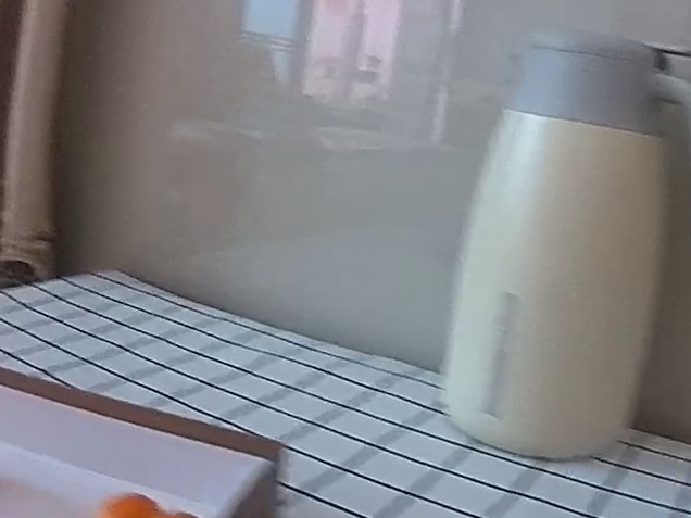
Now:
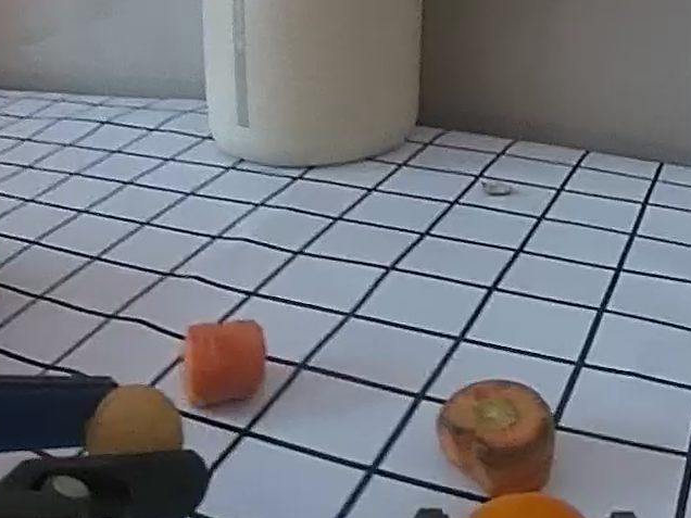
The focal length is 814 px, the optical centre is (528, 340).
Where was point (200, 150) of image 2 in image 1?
[435, 424]
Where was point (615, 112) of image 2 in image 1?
out of view
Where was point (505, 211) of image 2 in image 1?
out of view
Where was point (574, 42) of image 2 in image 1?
out of view
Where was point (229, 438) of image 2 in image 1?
out of view
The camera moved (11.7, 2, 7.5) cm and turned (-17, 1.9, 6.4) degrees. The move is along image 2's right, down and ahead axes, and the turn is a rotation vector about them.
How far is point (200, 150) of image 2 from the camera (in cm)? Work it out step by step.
Same point in image 1: (435, 424)
Lens distortion: too large to triangulate
Depth by eye: about 46.5 cm
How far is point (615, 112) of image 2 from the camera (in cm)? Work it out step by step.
Same point in image 1: out of view, so can't triangulate
Depth by eye: about 49.5 cm
